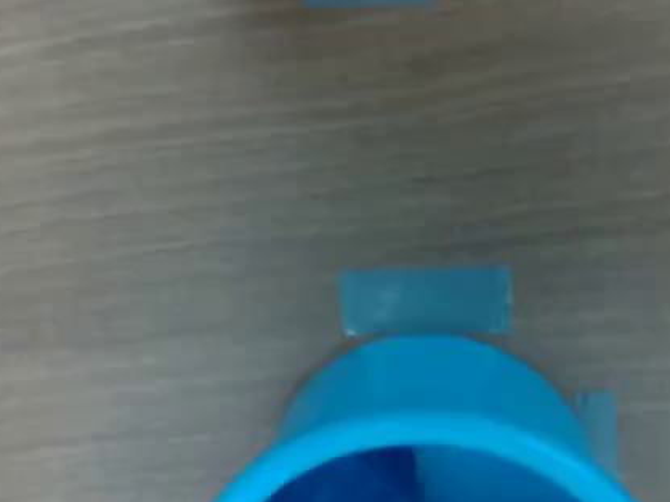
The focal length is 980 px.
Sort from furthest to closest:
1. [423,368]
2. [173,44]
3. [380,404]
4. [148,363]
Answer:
[148,363] → [173,44] → [423,368] → [380,404]

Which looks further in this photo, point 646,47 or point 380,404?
point 646,47

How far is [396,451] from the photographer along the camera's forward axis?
0.248 m

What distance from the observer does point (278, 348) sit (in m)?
0.257

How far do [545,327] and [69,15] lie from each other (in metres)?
0.141

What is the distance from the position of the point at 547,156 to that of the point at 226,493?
112 millimetres

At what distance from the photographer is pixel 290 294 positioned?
0.253 m

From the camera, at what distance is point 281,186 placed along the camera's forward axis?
24.7 centimetres

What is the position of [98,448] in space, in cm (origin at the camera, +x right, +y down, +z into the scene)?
(-6.5, 5.4, 27.0)

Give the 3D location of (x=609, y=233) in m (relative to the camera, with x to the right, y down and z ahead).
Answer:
(0.068, -0.004, 0.241)

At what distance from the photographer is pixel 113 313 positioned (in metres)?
0.260

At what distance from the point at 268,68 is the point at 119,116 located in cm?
4.0

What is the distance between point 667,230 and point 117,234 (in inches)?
5.44

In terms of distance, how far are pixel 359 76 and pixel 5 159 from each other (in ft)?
0.305

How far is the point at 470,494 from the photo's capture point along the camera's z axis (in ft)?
0.837

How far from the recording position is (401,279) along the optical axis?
0.818ft

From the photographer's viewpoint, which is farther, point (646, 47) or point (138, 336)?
point (138, 336)

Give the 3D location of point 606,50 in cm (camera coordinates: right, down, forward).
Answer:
(6.4, -4.7, 23.1)

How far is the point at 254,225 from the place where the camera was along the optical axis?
250mm

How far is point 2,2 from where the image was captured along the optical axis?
242mm

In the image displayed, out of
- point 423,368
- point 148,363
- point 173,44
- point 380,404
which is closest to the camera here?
point 380,404

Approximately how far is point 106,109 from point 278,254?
2.20 inches

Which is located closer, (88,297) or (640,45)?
(640,45)
